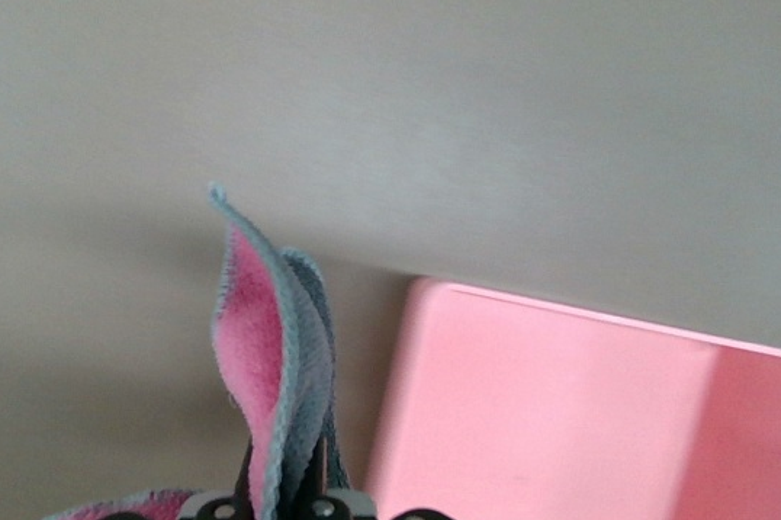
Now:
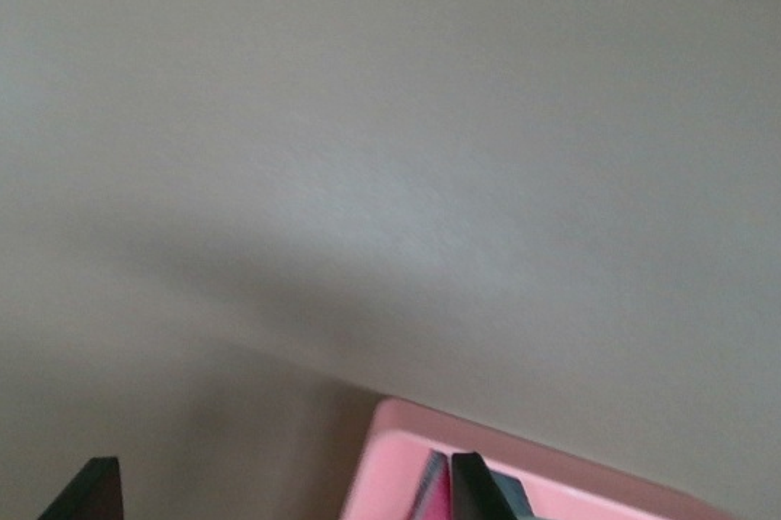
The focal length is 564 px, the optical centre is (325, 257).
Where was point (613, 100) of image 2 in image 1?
out of view
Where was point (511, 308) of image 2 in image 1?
[518, 176]
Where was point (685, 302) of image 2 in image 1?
[677, 152]
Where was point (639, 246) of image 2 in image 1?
[631, 103]
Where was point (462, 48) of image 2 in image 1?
out of view
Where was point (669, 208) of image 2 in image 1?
[657, 64]
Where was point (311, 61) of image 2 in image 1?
out of view
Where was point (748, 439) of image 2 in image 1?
[740, 271]
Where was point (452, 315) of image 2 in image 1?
[464, 190]
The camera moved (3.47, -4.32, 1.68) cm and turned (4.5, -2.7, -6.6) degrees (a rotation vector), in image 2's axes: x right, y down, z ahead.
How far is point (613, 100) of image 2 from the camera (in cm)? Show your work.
In image 1: out of view, so can't triangulate
Depth ~ 36.7 cm
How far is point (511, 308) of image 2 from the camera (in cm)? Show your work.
In image 1: (518, 176)
Lens distortion: small
Without the rotation = (518, 176) rotated by (-4.5, 2.7, 6.6) degrees = (552, 244)
Disparity in y = 244 - 308 = -64 px
Pixels from centre = 244 - 257 = -13 px
Depth = (focal length * move down - pixels from centre * move ahead) / disparity = (564 * (-4.32) - (-13) * 1.68) / (-64) = (-2436.48 - (-21.84)) / (-64) = -2414.64 / (-64) = 37.7 cm
